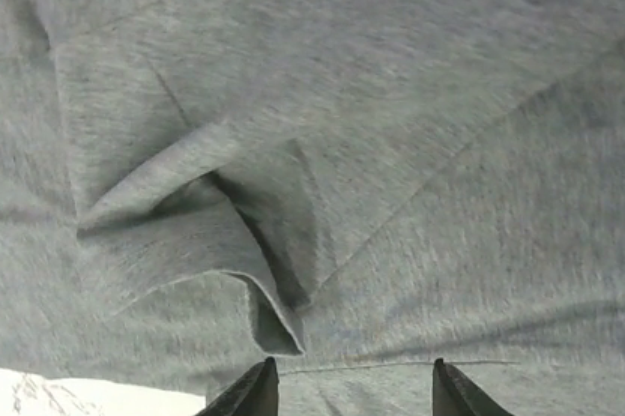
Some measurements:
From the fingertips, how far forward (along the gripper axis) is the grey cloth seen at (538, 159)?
about 5.8 centimetres
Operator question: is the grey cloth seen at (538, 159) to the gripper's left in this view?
no
